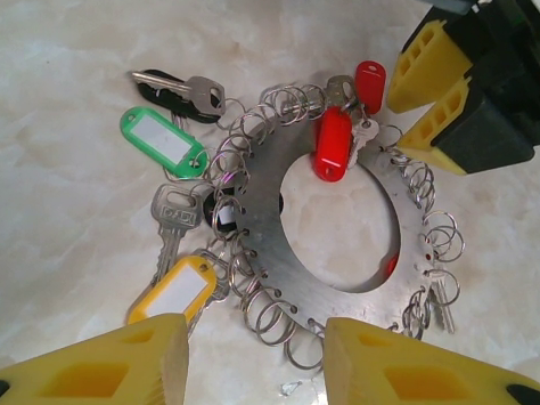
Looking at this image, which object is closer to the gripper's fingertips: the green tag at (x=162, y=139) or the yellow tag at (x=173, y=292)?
The yellow tag
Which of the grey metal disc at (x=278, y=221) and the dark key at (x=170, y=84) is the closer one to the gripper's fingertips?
The grey metal disc
